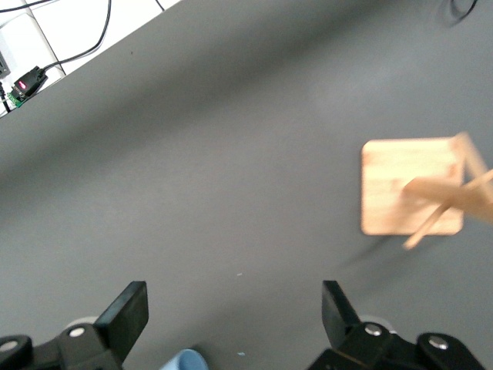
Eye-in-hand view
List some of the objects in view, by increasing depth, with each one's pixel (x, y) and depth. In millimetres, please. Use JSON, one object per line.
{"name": "wooden mug rack", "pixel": [417, 188], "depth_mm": 466}
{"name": "black cable connector", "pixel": [30, 82], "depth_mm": 610}

